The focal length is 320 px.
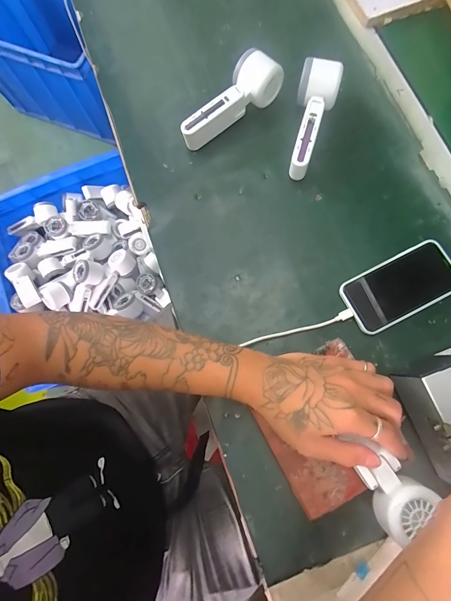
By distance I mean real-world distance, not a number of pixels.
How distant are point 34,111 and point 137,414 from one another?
1462 millimetres

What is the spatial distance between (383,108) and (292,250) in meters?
0.258

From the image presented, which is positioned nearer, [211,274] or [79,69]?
[211,274]

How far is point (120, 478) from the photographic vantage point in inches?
15.59

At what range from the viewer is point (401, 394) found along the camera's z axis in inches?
15.05

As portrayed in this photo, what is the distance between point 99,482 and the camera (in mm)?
355

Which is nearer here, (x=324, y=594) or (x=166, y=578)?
(x=324, y=594)

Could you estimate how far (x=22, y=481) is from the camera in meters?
0.267

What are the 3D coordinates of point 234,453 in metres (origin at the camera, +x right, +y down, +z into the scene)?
(0.011, 0.180, 0.382)

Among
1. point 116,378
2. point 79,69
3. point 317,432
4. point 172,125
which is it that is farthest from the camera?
point 79,69

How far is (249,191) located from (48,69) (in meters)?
1.058

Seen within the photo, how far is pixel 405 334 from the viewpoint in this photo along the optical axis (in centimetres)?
40.3

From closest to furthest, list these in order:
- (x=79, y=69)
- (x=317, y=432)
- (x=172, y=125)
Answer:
1. (x=317, y=432)
2. (x=172, y=125)
3. (x=79, y=69)

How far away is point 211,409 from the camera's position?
0.393 meters

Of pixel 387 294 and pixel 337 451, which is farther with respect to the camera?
pixel 387 294

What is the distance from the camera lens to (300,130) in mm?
417

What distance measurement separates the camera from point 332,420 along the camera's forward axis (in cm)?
28.6

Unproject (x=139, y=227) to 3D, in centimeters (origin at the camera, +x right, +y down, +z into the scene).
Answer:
(-24.0, -20.5, 88.8)

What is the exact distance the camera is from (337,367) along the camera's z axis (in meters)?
0.317

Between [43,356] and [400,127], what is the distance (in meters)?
0.548

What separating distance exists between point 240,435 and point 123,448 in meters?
0.166

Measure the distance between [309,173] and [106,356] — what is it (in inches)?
14.18

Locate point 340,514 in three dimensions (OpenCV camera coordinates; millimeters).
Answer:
(131, 244, 367)
